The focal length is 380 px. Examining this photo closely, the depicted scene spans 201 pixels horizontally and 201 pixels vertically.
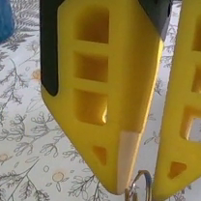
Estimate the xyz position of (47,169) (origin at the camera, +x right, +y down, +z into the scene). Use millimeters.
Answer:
(-42, 56, 307)

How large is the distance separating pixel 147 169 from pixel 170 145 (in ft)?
0.651

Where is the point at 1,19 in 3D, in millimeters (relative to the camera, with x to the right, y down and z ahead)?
(-116, -95, 453)

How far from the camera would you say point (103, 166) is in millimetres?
112

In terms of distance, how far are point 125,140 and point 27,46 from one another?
36.5 cm

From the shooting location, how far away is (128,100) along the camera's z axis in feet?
0.364

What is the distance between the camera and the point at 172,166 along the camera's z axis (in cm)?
10.5

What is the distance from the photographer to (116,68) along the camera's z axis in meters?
0.105

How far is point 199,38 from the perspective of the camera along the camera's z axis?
0.098m

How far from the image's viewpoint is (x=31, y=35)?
47.7 cm

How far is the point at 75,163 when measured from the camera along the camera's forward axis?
0.308 meters

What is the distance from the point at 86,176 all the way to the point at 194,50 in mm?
216

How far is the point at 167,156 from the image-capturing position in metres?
0.104

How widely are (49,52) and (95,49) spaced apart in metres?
0.014

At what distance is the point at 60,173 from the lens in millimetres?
303

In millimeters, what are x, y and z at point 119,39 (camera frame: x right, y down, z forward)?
(5, -16, 103)

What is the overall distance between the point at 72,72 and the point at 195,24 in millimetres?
37
